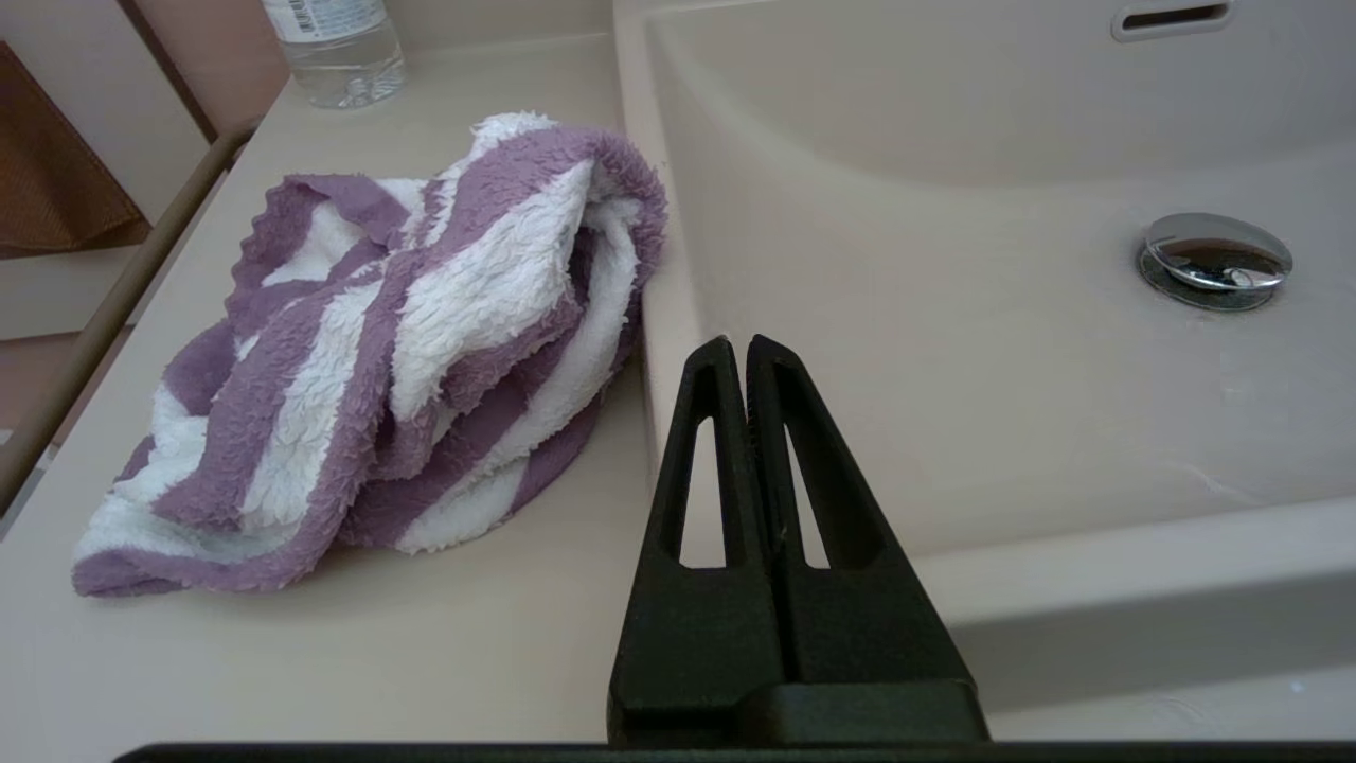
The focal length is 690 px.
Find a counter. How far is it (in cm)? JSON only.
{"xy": [318, 656], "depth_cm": 19.3}
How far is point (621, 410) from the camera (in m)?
0.248
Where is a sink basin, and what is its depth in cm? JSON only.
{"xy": [953, 350], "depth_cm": 32.0}
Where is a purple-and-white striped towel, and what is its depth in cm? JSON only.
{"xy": [425, 339], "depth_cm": 15.2}
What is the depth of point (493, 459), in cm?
20.5
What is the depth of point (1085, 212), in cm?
39.0
